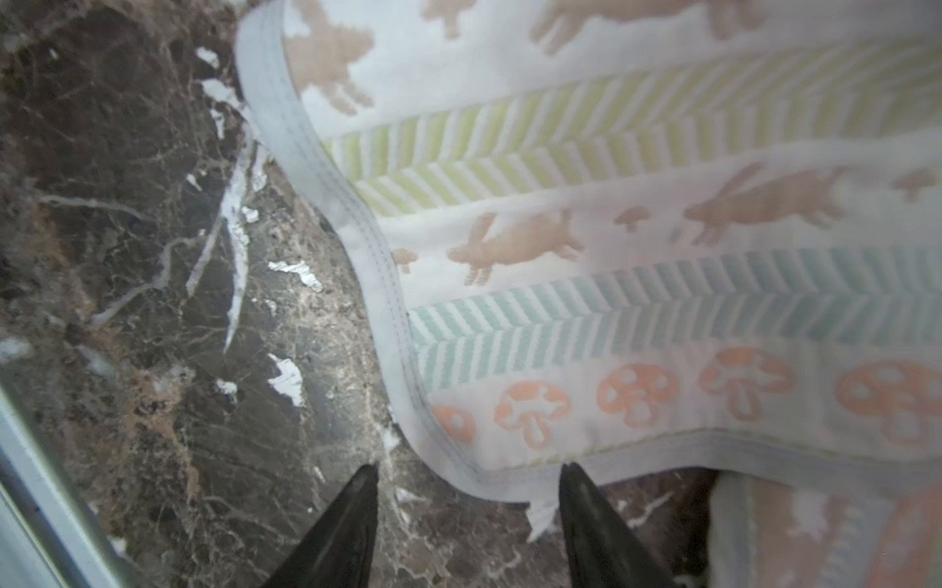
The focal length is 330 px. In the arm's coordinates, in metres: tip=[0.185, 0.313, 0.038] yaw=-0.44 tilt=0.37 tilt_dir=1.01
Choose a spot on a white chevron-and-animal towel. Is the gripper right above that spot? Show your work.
White chevron-and-animal towel: at (611, 255)
Spot straight below the gripper: (461, 423)
Gap right in the image: about 0.056 m
Gap up in the image: about 0.060 m
Image right, in the arm's axes = (cos(yaw), sin(yaw)) = (cos(-0.44), sin(-0.44)) = (0.905, -0.426)
Image up, in the arm's axes = (-sin(yaw), cos(yaw)) = (0.426, 0.905)
Move = gap right * image right + gap up * image up = 0.056 * (0.905, -0.426) + 0.060 * (0.426, 0.905) = (0.076, 0.030) m
Target = tip + move = (0.185, 0.313) + (0.076, 0.030) = (0.261, 0.343) m
Distance to move = sqrt(0.076^2 + 0.030^2) = 0.082 m
Lined up (within 0.02 m)? 0.082 >= 0.02, so no
